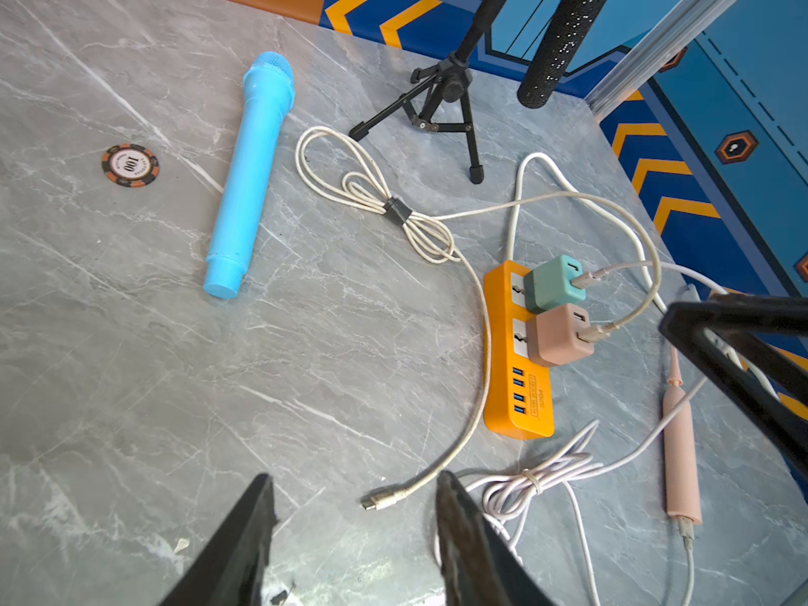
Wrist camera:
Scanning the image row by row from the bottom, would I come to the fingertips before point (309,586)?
no
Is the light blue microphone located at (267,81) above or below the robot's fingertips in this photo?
above
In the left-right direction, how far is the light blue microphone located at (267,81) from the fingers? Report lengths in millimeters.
left by 81
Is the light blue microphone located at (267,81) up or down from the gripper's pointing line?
up
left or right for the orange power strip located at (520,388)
right
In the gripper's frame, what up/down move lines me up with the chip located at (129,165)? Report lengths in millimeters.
up by 53
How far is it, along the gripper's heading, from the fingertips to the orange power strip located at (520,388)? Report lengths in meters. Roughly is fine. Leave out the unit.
0.17
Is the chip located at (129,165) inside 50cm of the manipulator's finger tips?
yes
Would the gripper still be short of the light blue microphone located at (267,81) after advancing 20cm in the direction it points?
yes
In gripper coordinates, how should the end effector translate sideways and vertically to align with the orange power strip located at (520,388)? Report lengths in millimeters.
right by 144, down by 114
